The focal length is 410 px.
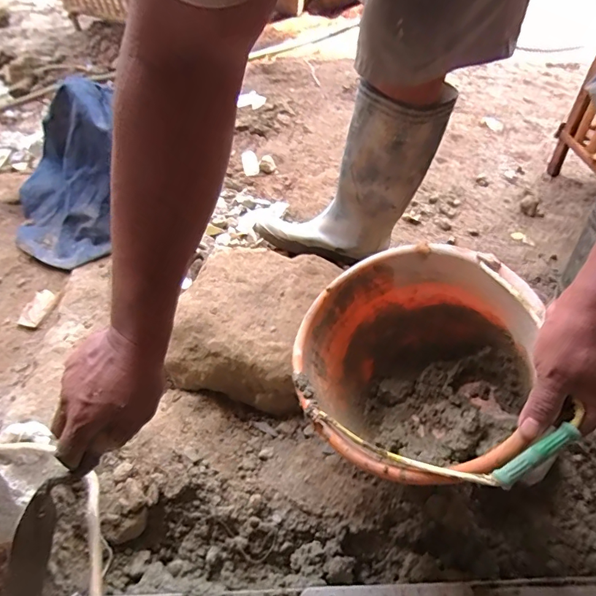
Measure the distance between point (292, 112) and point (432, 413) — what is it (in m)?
1.064

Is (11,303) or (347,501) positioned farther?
(11,303)

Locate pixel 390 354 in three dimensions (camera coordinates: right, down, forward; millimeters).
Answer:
(149, 94, 667)

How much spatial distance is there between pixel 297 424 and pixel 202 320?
0.224 m

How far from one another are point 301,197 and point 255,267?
0.364 m

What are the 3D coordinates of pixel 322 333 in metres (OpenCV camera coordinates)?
(0.034, 0.052, 0.591)

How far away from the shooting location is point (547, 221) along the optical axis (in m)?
0.991

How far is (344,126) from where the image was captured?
1.267 metres

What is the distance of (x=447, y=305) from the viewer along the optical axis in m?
0.599

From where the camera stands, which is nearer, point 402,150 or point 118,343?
point 118,343

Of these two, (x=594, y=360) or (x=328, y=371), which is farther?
(x=328, y=371)

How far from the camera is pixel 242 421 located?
0.655m

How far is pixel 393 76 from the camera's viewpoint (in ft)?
1.963

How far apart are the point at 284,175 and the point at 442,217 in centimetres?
42.3

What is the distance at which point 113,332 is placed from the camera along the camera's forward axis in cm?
36.5

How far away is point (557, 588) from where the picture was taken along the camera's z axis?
0.472 metres

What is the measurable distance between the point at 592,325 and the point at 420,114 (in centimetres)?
41.5

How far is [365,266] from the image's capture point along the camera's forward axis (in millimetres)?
586

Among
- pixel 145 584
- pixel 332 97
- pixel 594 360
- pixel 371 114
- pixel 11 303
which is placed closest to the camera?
pixel 594 360

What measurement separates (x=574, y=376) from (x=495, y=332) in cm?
20.5

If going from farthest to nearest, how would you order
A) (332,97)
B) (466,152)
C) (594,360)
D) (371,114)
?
(332,97)
(466,152)
(371,114)
(594,360)

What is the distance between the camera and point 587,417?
13.93 inches

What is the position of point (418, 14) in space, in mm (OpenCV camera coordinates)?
(143, -339, 529)
